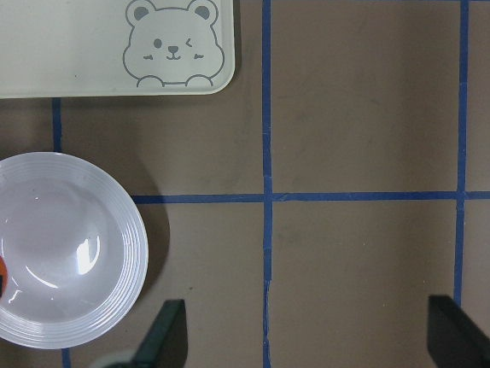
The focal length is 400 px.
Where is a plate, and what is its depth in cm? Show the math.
Position in the image: (74, 243)
Endpoints: (73, 156), (73, 345)
Size in pixels = 345 − 156 = 189 px
True size ≈ 21.5 cm
Depth = focal length × true size / size in pixels = 400 × 21.5 / 189 = 45.5 cm
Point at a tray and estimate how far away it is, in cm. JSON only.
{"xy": [96, 26], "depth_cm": 45.3}
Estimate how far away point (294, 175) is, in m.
0.479
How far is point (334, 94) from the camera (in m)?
0.474
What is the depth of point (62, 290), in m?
0.467
